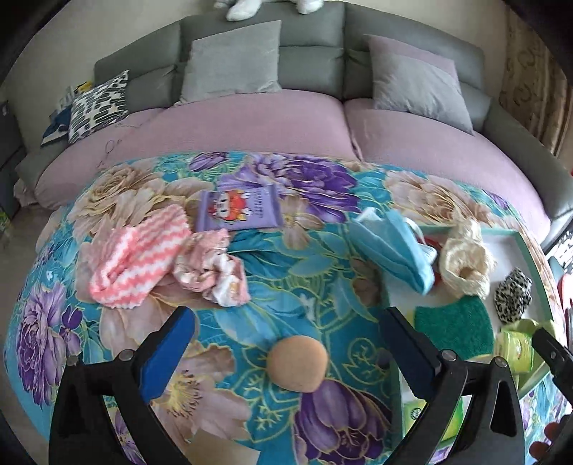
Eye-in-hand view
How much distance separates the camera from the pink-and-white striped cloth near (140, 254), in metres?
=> 0.208 metres
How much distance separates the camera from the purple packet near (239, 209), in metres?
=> 0.255 metres
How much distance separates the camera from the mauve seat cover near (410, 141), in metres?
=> 0.423 metres
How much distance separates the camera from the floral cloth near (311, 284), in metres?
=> 0.215 metres
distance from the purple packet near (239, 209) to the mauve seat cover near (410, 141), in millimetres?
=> 446 millimetres
